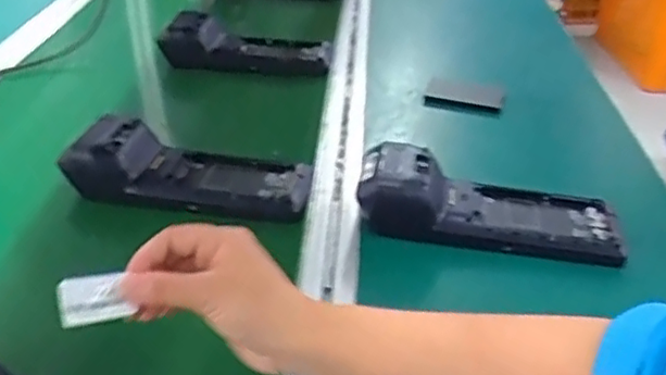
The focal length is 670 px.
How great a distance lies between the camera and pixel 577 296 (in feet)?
1.788

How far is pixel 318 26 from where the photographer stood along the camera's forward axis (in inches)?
43.08

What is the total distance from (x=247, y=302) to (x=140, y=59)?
1.044 metres

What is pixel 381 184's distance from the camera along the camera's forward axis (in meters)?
0.548

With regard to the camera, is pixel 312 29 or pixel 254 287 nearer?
pixel 254 287

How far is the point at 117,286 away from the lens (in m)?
0.380

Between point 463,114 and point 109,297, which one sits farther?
point 463,114

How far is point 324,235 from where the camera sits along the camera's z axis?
575 mm

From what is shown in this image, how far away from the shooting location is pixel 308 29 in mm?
1110

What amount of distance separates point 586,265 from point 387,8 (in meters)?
0.818

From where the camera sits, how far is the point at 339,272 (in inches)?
21.14

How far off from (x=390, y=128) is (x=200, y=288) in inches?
15.95

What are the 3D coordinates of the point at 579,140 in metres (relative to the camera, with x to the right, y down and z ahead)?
(0.261, -0.049, 0.712)

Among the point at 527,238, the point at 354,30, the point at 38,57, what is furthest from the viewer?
the point at 354,30

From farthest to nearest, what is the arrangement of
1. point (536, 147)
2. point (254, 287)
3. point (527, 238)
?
point (536, 147) → point (527, 238) → point (254, 287)

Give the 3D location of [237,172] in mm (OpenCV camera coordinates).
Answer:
(-91, -14, 639)

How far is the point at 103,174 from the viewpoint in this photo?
598 millimetres

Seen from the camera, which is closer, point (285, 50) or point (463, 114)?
point (463, 114)

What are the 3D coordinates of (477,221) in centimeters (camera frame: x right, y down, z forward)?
(12.0, 2.8, 55.8)

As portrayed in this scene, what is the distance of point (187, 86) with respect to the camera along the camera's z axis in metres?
0.887

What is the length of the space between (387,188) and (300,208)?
0.289 feet

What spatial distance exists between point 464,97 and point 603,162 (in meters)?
0.168

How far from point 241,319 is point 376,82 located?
0.528 meters
